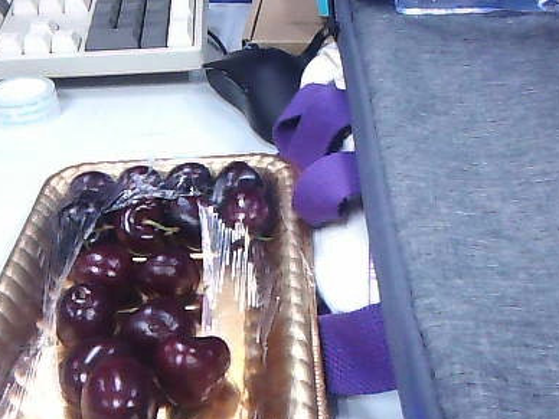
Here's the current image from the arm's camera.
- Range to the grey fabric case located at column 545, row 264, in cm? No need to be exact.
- approximately 21 cm
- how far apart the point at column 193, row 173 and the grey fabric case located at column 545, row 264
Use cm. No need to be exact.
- approximately 18 cm
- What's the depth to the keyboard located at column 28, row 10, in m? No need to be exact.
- approximately 0.52 m
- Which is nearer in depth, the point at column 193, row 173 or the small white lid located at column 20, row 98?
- the point at column 193, row 173
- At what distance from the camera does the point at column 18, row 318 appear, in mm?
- approximately 287 mm
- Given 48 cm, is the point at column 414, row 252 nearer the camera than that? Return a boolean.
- true
